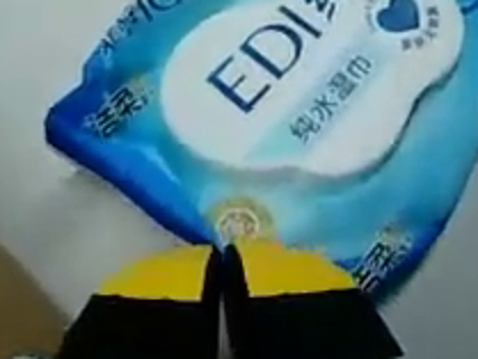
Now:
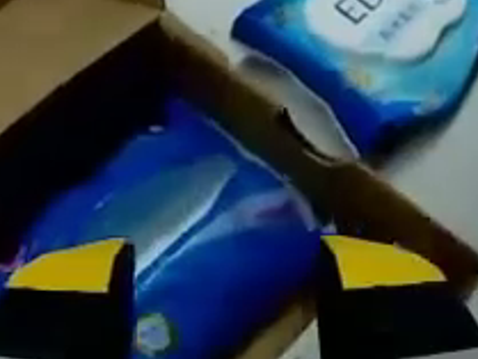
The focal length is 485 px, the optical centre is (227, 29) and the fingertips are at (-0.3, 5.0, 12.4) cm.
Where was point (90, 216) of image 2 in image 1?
out of view
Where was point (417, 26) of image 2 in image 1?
[367, 99]
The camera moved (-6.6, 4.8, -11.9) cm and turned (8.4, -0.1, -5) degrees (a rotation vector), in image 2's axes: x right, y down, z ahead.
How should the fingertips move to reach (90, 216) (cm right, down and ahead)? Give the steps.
Match in image 1: out of view, so can't triangulate
Depth ≈ 16.6 cm
Right of the camera ≈ -5.1 cm
Down from the camera ≈ 6.9 cm
Offset = (right, down, depth) − fingertips = (-5.1, 6.9, 16.6) − (-0.3, 5.0, 12.4) = (-4.8, 1.9, 4.2) cm
Between the fingers? no
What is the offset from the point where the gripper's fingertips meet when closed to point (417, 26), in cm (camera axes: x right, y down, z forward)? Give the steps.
Match in image 1: (367, 99)
Lens distortion: noticeable, but triangulation still works here
With the camera's turn undone = (367, 99) rotated by (-8.4, 0.1, 5) degrees = (363, 186)
Parallax in y = 186 − 26 = 160 px
Pixels from centre = 186 − 29 = 157 px
Depth = (focal length × move down − pixels from centre × move ahead) ÷ parallax = (485 × 4.8 − 157 × (-11.9)) ÷ 160 = (2328 − (-1868.3)) ÷ 160 = 4196.3 ÷ 160 = 26.2 cm
Right of the camera ≈ 10.8 cm
Down from the camera ≈ -0.2 cm
Offset = (right, down, depth) − fingertips = (10.8, -0.2, 26.2) − (-0.3, 5.0, 12.4) = (11.1, -5.2, 13.8) cm
Between the fingers? no
